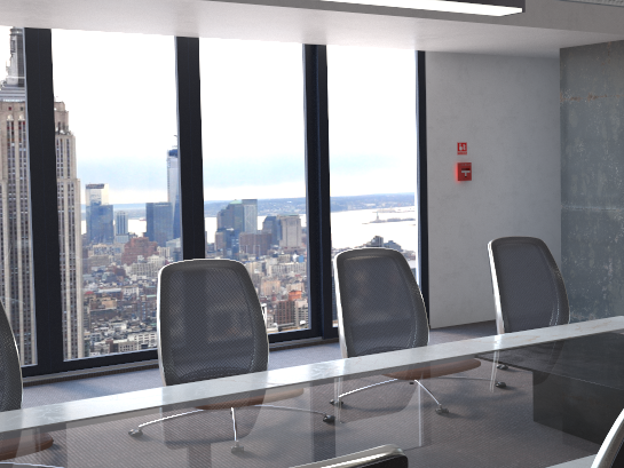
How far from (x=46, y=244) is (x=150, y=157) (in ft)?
3.37

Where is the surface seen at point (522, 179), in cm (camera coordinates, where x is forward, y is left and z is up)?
(985, -207, 54)

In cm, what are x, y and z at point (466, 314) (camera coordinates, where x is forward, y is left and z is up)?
(958, -147, -76)

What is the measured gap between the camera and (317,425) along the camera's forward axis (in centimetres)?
330

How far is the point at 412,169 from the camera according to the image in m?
9.21

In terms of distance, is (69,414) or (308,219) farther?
(308,219)

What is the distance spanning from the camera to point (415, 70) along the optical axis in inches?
361

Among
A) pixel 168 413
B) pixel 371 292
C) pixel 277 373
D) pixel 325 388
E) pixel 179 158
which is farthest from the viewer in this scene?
pixel 179 158

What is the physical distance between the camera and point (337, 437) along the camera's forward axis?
3.14m

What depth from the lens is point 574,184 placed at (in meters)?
8.80

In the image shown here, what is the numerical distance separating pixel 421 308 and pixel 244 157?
3823 mm

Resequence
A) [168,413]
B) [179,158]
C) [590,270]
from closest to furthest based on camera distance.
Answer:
[168,413]
[179,158]
[590,270]

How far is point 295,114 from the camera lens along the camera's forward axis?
864 centimetres

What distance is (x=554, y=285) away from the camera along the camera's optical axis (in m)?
5.34

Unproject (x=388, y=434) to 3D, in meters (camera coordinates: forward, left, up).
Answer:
(3.16, -0.24, -0.62)

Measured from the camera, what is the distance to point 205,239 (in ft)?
27.2

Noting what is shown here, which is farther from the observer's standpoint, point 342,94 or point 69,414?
point 342,94

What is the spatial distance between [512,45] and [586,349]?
4751mm

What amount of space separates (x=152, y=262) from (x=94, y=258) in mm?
460

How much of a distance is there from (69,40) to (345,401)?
4890 mm

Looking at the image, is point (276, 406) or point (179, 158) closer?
point (276, 406)

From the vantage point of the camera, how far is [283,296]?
8668 millimetres

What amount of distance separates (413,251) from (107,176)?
2.91 m
